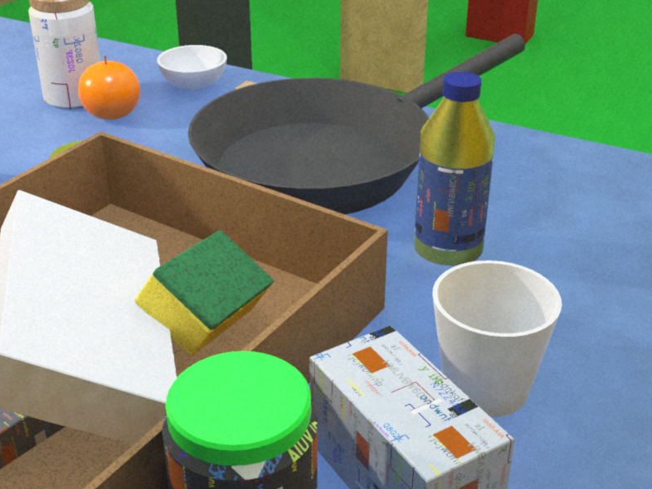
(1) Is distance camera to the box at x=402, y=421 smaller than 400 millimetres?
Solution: no
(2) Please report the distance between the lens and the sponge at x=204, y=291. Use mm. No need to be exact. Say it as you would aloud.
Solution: six hundred eighty-eight millimetres
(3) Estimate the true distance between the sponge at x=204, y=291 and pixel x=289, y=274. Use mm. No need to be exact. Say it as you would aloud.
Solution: one hundred forty-three millimetres
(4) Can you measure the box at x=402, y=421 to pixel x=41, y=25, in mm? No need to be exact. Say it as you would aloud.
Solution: six hundred seventy-one millimetres
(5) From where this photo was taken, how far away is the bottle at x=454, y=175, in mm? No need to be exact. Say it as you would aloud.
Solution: seven hundred eighty-eight millimetres
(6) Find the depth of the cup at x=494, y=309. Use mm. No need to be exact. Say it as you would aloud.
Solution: seven hundred eight millimetres
